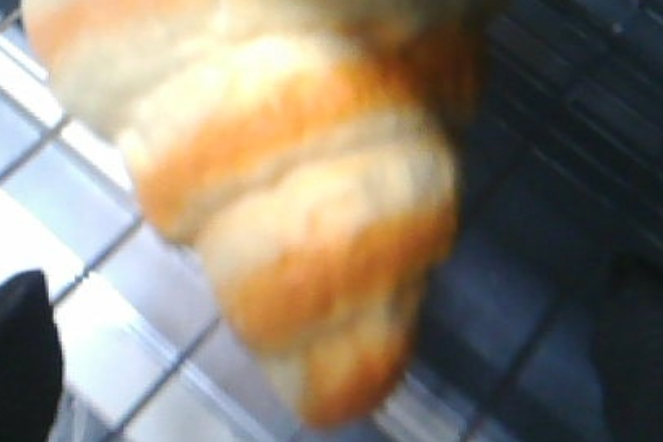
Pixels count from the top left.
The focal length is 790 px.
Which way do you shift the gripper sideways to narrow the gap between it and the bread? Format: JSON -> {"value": "left"}
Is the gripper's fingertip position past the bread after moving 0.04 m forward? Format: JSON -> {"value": true}
